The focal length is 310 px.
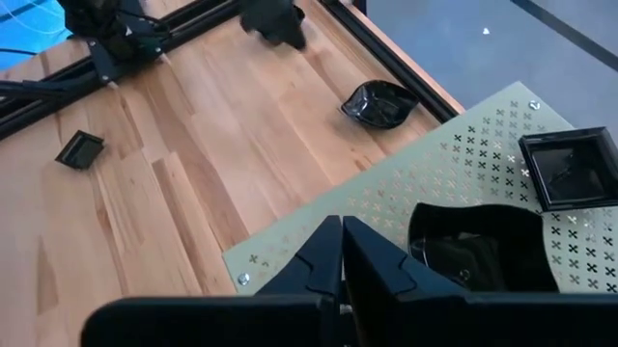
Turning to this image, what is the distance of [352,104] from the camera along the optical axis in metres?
0.47

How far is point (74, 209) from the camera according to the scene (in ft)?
1.58

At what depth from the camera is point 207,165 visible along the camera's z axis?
1.586 feet

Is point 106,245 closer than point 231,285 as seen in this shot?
No

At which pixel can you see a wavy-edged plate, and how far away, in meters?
(482, 246), 0.229 meters

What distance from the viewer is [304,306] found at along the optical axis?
0.03m

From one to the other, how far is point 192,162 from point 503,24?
1805mm

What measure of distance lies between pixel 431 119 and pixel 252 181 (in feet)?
0.92

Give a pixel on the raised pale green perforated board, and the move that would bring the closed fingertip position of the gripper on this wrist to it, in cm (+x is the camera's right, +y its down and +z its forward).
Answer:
(386, 202), offset (4.9, 0.6, 15.3)

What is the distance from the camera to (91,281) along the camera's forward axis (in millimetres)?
429

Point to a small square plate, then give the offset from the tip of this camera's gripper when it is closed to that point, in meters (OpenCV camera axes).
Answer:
(79, 148), offset (-0.403, -0.060, 0.405)

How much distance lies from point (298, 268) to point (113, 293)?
0.47 meters

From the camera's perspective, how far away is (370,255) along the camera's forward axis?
2.90 inches

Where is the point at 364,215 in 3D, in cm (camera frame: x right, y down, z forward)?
(4.1, 3.4, 26.1)

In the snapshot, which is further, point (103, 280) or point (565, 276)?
point (103, 280)

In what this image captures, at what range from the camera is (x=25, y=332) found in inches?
16.24

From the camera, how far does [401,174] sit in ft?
0.89

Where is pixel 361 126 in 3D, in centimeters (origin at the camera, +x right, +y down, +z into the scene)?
(7.0, -7.2, 47.4)

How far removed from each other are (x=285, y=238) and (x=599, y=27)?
81.26 inches

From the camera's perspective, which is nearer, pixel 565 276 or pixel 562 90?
pixel 565 276
